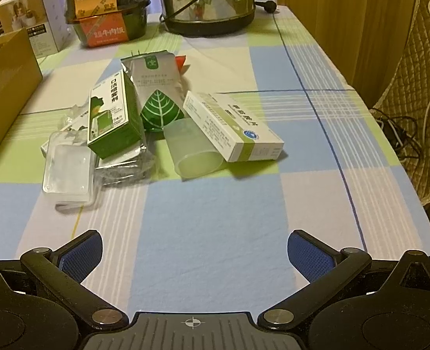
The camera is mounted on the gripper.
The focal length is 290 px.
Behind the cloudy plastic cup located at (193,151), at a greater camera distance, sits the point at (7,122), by 4 inches.
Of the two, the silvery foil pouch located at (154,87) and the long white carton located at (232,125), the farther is the silvery foil pouch.
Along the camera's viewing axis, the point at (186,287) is 9 inches out.
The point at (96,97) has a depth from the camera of 13 inches.
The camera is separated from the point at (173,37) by 24 inches.
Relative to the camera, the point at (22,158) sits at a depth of 14 inches.
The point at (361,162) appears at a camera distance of 13 inches.
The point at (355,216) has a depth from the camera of 11 inches.
